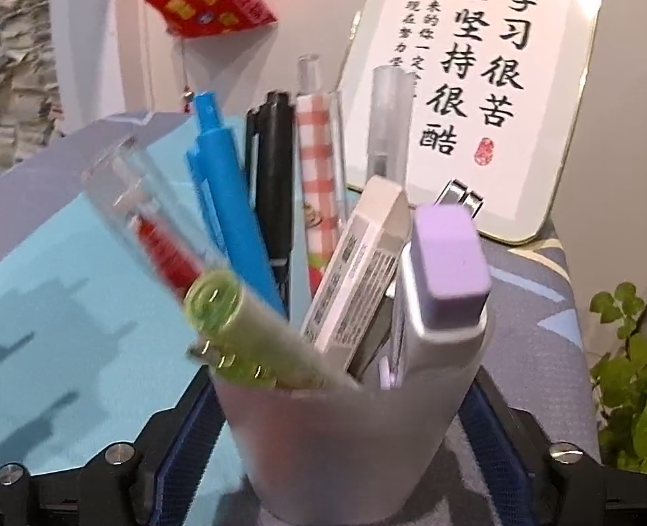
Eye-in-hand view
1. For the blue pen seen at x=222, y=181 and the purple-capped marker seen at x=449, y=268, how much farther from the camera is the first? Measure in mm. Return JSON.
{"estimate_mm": 32}
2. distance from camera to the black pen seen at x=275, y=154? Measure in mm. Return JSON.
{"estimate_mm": 106}
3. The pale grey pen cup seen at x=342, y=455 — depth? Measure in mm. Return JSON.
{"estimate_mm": 90}
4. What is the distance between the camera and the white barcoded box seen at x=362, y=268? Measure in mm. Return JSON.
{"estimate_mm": 99}
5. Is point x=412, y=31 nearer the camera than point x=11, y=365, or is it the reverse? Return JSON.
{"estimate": "point x=11, y=365"}
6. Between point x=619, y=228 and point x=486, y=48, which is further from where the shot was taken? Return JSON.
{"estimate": "point x=619, y=228"}
